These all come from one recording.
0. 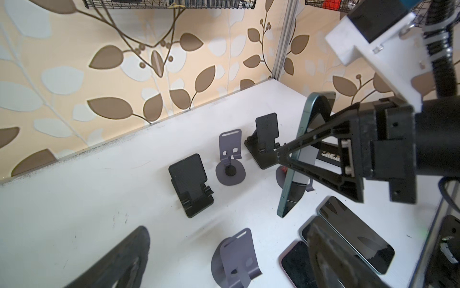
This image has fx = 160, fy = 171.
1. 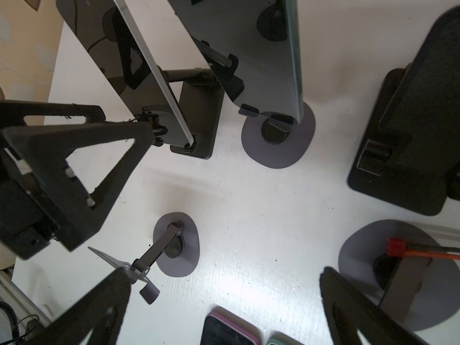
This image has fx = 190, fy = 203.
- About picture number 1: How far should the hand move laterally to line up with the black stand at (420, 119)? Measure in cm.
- 11.8cm right
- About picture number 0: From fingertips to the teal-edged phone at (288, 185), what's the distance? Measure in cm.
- 11.3cm
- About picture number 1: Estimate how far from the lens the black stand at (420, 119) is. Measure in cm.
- 11.6cm
